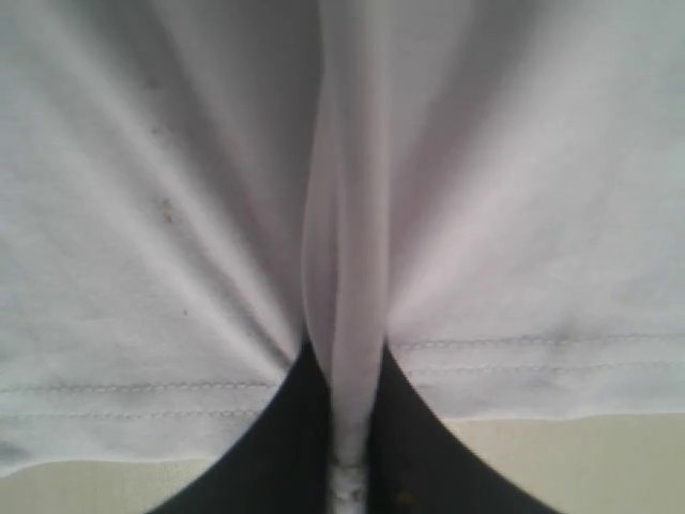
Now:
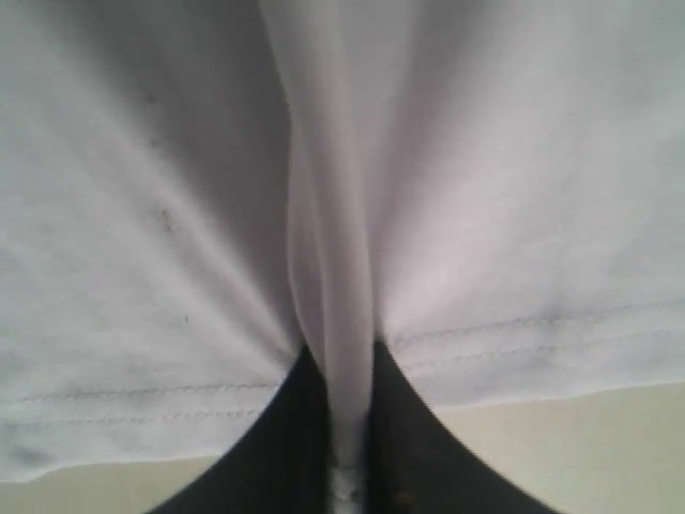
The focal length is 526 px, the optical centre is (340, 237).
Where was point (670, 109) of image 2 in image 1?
out of view
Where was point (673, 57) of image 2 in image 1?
out of view
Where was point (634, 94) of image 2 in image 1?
out of view
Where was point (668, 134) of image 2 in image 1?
out of view
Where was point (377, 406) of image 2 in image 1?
on the gripper
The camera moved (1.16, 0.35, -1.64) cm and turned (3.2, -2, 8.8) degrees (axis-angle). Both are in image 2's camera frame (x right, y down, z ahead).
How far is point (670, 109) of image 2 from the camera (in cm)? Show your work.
Same point in image 1: out of view, so can't triangulate
Depth by eye ≈ 11.0 cm
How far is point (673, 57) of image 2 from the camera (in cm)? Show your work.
Same point in image 1: out of view, so can't triangulate
Depth by eye ≈ 10.3 cm
